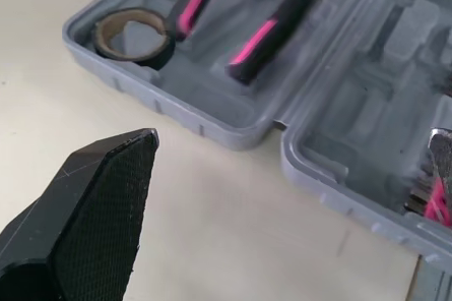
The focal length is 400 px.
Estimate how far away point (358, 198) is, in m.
0.17
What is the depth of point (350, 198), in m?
0.17
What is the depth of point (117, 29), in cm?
22.1
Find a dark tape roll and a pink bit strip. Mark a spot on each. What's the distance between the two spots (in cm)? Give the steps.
Dark tape roll: pixel (111, 25), depth: about 22.0 cm
Pink bit strip: pixel (262, 33), depth: about 18.0 cm
Difference across the image: about 8.4 cm
Depth difference = 22.0 - 18.0 = 4.0 cm
Total distance = sqrt(difference across the image^2 + depth difference^2) = sqrt(8.4^2 + 4.0^2) = 9.3 cm
